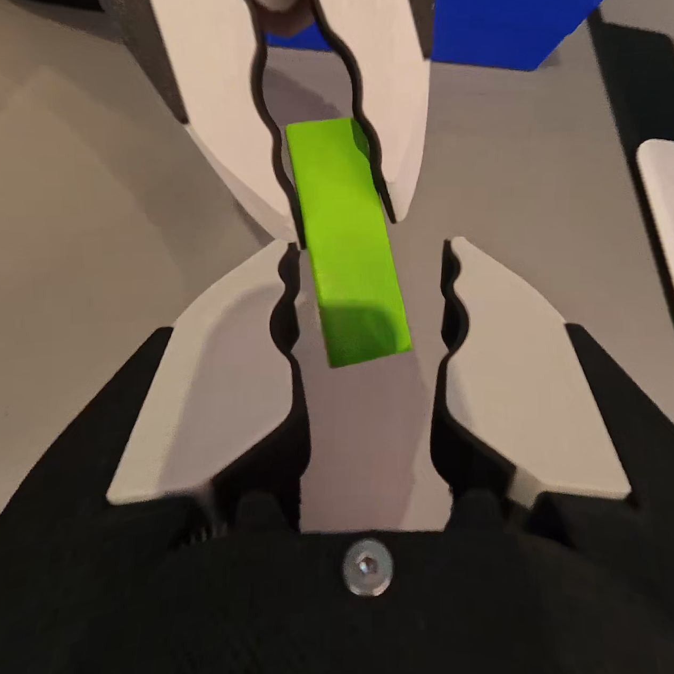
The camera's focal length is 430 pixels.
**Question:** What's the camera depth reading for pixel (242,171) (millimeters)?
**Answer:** about 135mm

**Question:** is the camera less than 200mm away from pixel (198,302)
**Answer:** yes

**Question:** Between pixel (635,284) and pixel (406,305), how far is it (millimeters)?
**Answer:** about 212mm

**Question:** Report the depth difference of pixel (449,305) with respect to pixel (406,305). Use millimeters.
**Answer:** about -214mm

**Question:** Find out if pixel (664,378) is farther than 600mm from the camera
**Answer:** no

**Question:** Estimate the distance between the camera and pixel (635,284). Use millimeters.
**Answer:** about 346mm

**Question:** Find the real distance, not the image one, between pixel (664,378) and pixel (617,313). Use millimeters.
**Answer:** about 61mm

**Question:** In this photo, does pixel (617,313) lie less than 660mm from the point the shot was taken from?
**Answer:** yes

